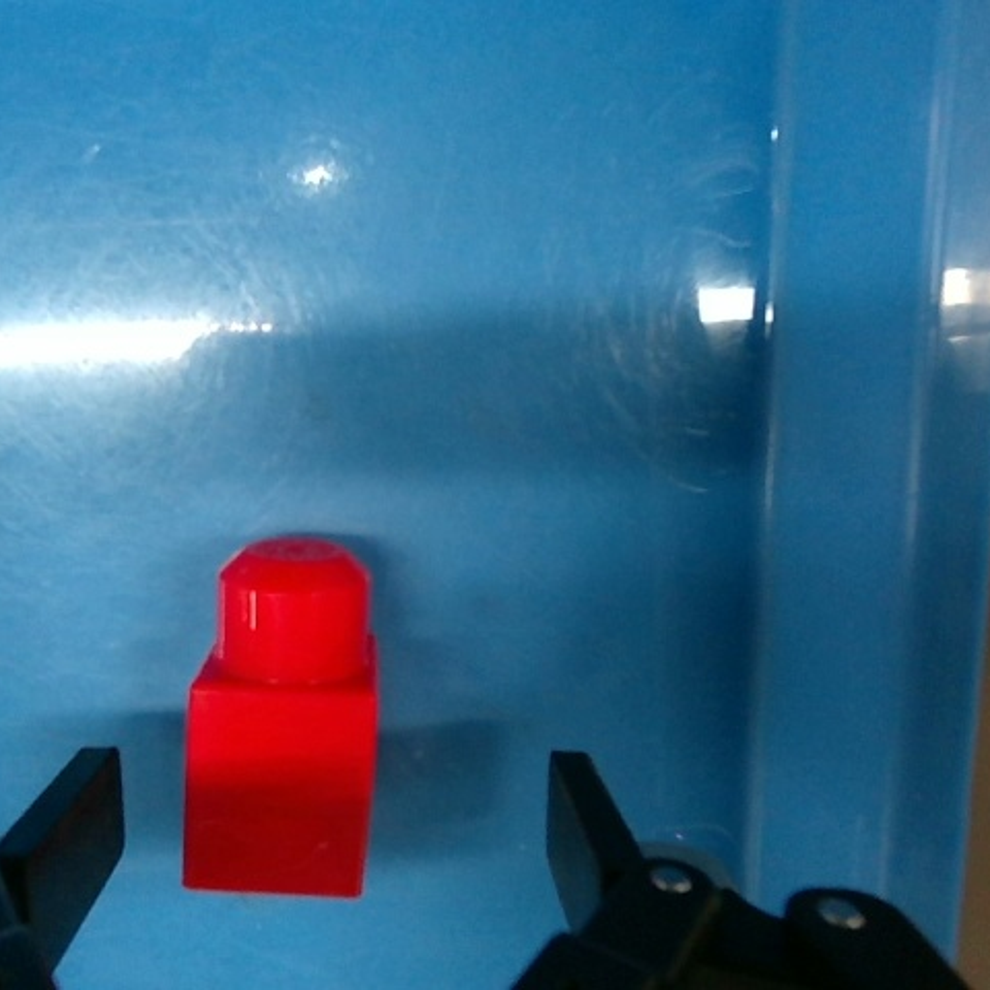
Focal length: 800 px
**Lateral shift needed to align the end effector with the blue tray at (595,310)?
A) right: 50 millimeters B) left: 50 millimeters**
A

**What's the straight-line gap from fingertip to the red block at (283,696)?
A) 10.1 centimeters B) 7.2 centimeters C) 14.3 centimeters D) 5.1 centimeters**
D

